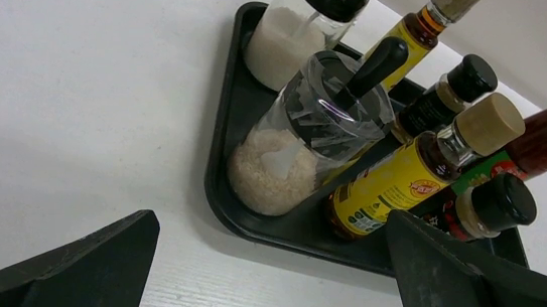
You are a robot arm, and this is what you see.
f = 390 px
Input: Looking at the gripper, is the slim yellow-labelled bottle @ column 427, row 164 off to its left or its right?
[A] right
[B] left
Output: [A]
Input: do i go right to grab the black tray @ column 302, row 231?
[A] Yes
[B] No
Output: [A]
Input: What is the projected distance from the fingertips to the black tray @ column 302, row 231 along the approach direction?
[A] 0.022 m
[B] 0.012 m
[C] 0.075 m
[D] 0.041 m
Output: [C]
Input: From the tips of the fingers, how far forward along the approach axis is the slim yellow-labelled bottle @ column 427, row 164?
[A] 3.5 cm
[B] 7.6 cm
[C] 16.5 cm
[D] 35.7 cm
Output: [B]
